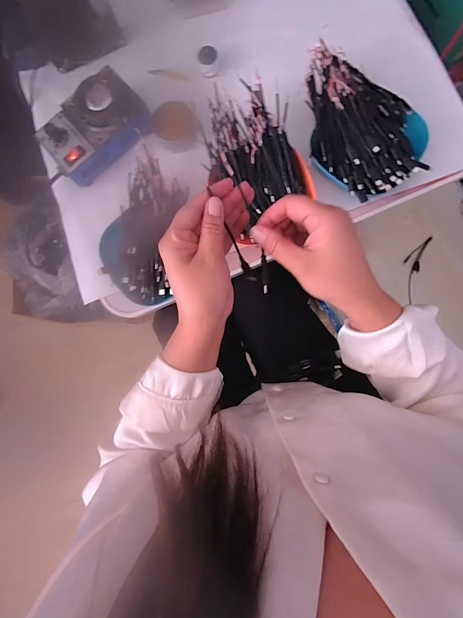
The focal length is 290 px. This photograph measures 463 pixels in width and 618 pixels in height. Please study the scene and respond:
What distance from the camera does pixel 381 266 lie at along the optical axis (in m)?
0.901

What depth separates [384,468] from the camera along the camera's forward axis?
21.6 centimetres

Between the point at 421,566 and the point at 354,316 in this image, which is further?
the point at 354,316

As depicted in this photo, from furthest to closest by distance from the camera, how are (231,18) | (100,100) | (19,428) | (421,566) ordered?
(19,428), (231,18), (100,100), (421,566)

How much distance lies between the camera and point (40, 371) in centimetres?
130.1

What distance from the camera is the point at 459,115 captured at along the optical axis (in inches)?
16.70

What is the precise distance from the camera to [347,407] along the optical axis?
11.50 inches

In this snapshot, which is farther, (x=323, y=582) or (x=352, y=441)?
(x=352, y=441)

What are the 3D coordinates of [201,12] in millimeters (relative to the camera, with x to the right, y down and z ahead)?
(-47, -460, 458)

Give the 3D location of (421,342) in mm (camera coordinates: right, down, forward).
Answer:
(176, 31, 274)

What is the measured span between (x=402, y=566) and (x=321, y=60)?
1.696ft

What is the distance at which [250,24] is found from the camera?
464 mm

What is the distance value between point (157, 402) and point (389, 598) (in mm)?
220

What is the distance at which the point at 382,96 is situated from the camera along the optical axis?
387mm

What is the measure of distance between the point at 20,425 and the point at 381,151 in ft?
4.716

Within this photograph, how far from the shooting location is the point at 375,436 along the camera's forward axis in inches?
9.68

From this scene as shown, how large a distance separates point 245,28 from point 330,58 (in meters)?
0.177

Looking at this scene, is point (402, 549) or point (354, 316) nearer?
point (402, 549)

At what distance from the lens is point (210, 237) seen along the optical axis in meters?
0.265

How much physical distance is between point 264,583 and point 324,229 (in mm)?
241

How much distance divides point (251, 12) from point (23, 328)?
1.282 metres

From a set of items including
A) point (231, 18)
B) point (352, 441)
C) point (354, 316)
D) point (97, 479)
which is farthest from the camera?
point (231, 18)

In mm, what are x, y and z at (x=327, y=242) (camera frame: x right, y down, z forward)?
(82, -56, 250)
